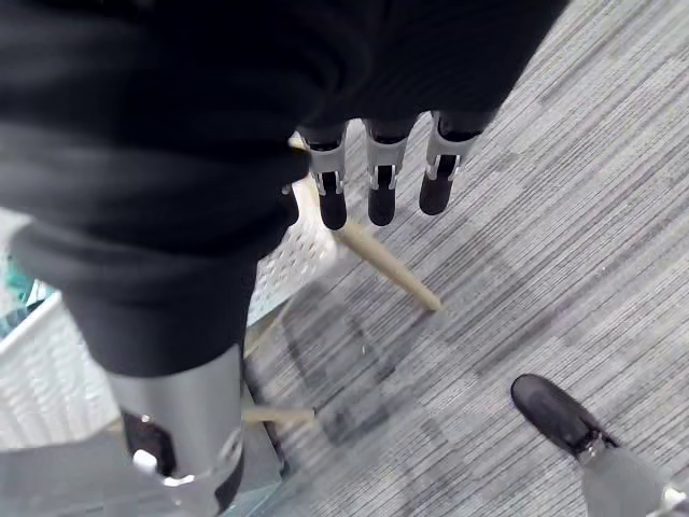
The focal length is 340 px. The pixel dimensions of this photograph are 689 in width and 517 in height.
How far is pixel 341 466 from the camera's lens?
2.282 feet

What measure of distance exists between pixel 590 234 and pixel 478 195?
7.92 inches

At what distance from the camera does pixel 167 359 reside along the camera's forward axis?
0.238ft

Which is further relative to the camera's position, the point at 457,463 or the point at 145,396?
the point at 457,463

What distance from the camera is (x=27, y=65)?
41 mm

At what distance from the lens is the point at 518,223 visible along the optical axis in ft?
2.126

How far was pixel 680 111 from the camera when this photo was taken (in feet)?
1.934

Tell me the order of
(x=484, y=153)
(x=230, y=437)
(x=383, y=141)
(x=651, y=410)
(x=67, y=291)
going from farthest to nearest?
(x=484, y=153)
(x=651, y=410)
(x=383, y=141)
(x=230, y=437)
(x=67, y=291)

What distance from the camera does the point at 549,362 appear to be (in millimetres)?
587

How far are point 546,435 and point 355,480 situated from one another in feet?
1.173

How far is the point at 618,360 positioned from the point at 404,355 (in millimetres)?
346

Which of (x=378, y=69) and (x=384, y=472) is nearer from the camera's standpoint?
(x=378, y=69)

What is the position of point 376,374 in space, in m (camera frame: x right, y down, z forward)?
(0.099, 0.205, 0.700)

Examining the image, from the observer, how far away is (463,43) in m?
0.064

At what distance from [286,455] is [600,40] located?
105.9 centimetres

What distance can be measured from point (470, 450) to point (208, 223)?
0.694 m

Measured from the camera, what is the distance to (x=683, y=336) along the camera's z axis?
530 millimetres

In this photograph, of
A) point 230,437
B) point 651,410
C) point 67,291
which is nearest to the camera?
point 67,291

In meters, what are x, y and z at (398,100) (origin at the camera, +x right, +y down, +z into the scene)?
(0.016, -0.039, 0.076)

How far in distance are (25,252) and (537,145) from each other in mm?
797

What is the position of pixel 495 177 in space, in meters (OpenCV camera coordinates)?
(0.333, -0.195, 0.679)

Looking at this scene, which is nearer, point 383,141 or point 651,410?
point 383,141

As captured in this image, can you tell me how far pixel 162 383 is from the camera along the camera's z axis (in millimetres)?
76
